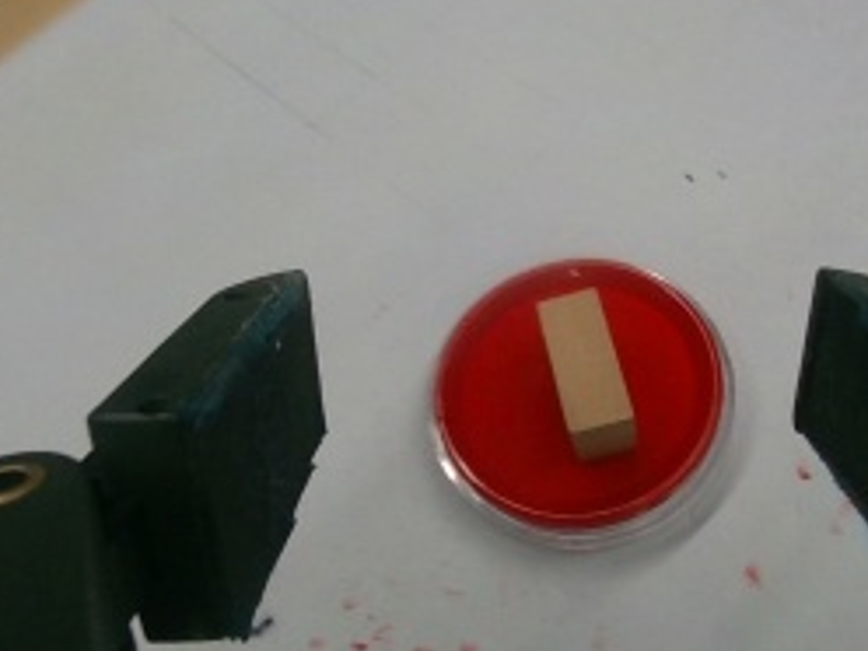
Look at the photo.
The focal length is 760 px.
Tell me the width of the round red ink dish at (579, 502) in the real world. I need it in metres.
0.076 metres
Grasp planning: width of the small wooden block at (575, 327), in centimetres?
1.5 centimetres
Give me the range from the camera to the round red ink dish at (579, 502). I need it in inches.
7.3 inches
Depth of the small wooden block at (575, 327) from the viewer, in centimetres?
17.9 centimetres
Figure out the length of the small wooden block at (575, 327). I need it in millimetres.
39 millimetres
